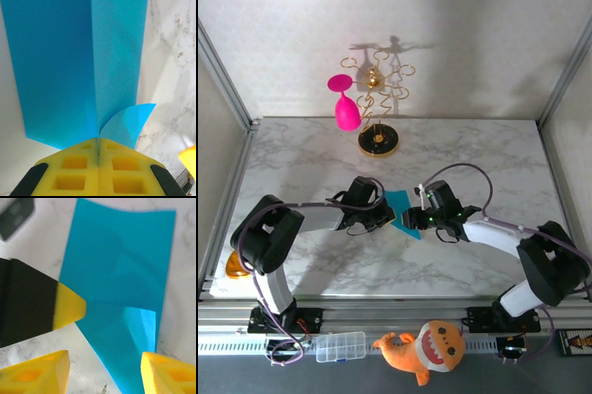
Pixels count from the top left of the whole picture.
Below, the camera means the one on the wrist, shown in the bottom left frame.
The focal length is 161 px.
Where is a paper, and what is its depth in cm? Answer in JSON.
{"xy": [117, 276], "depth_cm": 16.6}
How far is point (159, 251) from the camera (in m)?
0.15
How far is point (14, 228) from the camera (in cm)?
13.7
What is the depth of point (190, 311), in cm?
13.3
